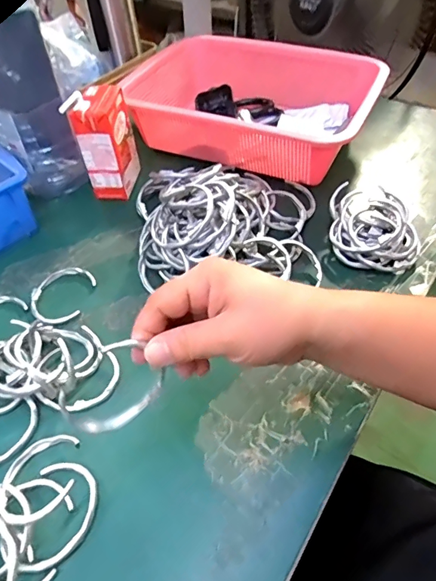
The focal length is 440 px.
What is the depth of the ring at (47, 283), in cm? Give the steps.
Endpoints: (34, 288), (95, 287)
Actual span ≈ 5.8 cm
Apparent span = sqrt((95 - 34)^2 + (288 - 287)^2) = 61 px
Depth = focal length * actual span / apparent span = 440 * 5.8 / 61 = 41.8 cm
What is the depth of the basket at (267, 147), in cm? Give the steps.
Endpoints: (125, 76), (362, 127)
Actual span ≈ 31.2 cm
Apparent span = sqrt((362 - 125)^2 + (127 - 76)^2) = 242 px
Depth = focal length * actual span / apparent span = 440 * 31.2 / 242 = 56.7 cm
